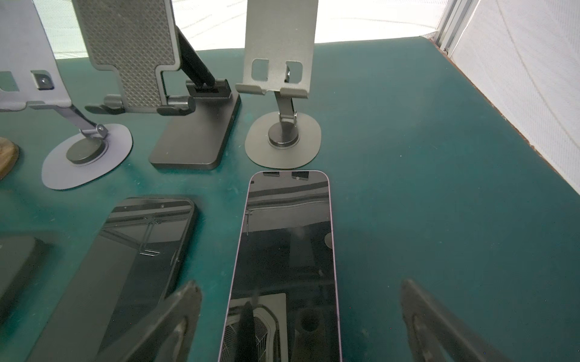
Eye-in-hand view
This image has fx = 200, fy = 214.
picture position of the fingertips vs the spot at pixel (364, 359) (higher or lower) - higher
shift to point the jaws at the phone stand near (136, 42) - left by 11.3 cm and up by 10.5 cm
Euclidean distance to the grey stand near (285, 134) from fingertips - 16.6 cm
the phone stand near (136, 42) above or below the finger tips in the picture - above
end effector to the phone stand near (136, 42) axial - 10.9 cm
